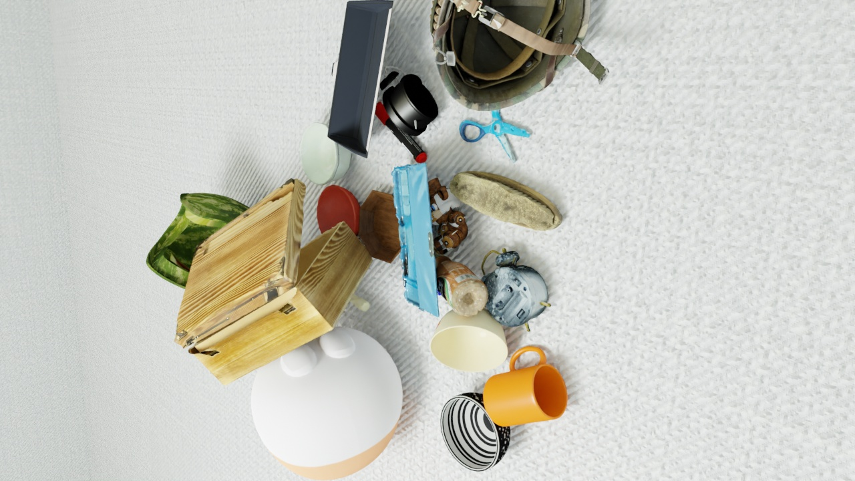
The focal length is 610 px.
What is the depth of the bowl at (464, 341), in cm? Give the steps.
Opposite edges: (429, 344), (507, 344)
True size across the line of sight ≈ 12.0 cm
Apparent size = 507 − 429 = 78 px
Depth = focal length × true size ÷ apparent size = 610 × 12.0 ÷ 78 = 93.8 cm
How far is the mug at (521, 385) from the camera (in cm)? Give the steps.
Opposite edges: (482, 393), (567, 393)
True size across the line of sight ≈ 12.5 cm
Apparent size = 567 − 482 = 85 px
Depth = focal length × true size ÷ apparent size = 610 × 12.5 ÷ 85 = 89.7 cm
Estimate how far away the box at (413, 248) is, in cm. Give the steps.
Opposite edges: (408, 165), (422, 310)
True size across the line of sight ≈ 22.9 cm
Apparent size = √((422 − 408)² + (310 − 165)²) = 146 px
Depth = focal length × true size ÷ apparent size = 610 × 22.9 ÷ 146 = 95.7 cm
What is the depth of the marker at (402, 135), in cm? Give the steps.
Opposite edges: (375, 106), (425, 162)
True size across the line of sight ≈ 12.8 cm
Apparent size = √((425 − 375)² + (162 − 106)²) = 75 px
Depth = focal length × true size ÷ apparent size = 610 × 12.8 ÷ 75 = 104.1 cm
